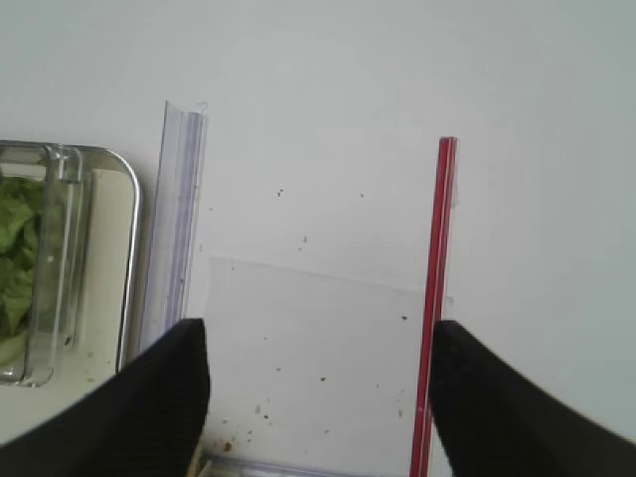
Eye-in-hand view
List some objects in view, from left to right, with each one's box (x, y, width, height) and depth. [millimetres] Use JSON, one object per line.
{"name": "clear plastic container", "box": [0, 142, 91, 244], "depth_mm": 276}
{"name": "green leafy vegetable", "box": [0, 177, 44, 189], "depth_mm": 308}
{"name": "metal tray", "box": [0, 141, 142, 231], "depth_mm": 319}
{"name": "clear plastic strip", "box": [139, 102, 68, 250], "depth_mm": 322}
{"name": "clear plastic strip", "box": [410, 137, 48, 340], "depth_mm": 305}

